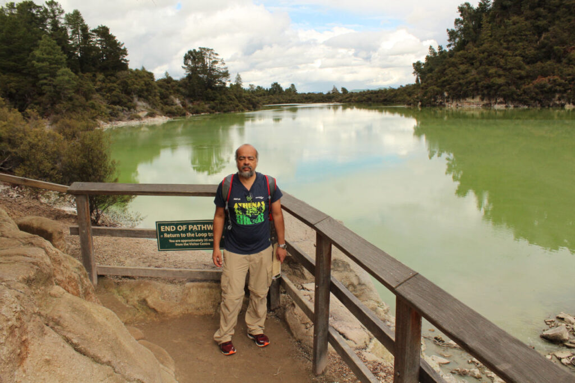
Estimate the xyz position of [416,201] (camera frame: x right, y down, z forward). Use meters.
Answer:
(4.04, 0.33, 12.93)

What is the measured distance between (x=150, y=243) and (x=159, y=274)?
11.9ft

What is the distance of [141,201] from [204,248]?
386 inches

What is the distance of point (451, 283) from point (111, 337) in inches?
264

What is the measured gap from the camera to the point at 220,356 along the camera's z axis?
2639 millimetres

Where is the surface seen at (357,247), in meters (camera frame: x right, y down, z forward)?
(0.31, 0.25, 1.84)

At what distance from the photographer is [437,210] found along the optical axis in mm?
11992

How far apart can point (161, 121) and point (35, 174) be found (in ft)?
148

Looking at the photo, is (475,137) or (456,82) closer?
(475,137)

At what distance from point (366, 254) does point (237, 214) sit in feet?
3.28

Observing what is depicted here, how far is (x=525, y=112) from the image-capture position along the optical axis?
54156 mm

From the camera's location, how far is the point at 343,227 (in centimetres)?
208

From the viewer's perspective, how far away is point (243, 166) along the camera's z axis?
2471 millimetres

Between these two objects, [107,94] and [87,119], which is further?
[107,94]

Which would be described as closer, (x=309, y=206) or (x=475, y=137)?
(x=309, y=206)

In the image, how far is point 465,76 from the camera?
71438 mm

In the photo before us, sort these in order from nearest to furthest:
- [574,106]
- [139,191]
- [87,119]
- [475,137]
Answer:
[139,191], [87,119], [475,137], [574,106]

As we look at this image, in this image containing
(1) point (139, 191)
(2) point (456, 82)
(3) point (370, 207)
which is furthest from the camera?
(2) point (456, 82)

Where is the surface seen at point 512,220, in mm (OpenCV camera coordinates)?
(5929, 775, 10852)

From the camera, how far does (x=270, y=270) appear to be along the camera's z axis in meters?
2.72

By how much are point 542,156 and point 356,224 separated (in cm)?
1451

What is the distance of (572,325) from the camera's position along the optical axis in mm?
5383

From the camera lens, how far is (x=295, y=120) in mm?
49875
